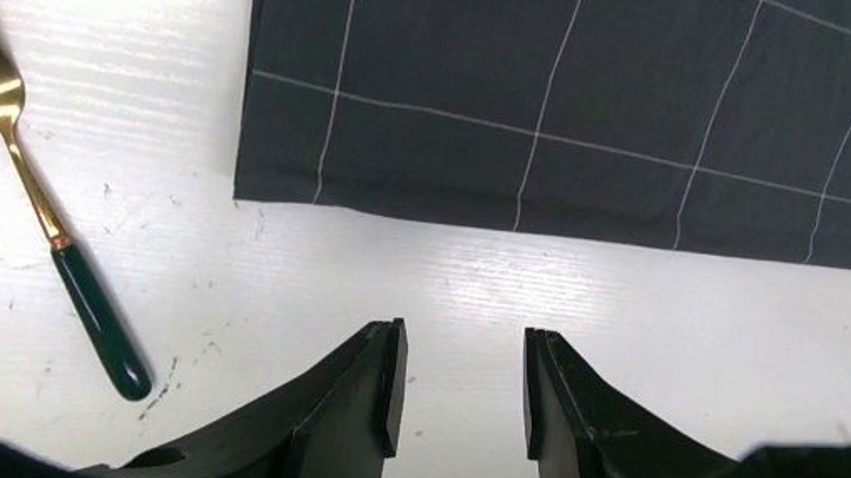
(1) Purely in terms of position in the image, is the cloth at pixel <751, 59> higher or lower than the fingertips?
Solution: higher
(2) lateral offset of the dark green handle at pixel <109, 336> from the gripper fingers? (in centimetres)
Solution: left by 16.5 centimetres
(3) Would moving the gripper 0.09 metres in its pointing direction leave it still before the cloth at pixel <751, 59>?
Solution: yes
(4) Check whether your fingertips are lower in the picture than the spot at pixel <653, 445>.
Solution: no
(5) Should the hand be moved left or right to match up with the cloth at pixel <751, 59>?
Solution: right
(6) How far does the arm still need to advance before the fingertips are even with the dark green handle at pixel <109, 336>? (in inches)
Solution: about 3.1 inches
